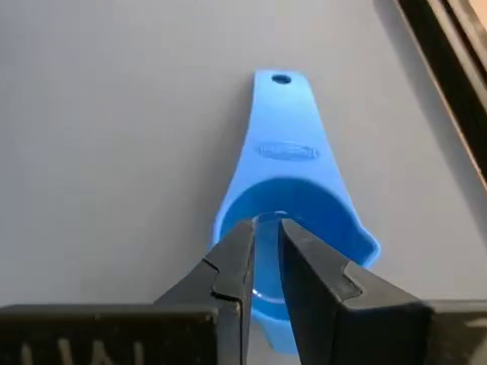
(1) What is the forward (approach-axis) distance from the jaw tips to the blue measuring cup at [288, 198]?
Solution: 0.7 in forward.
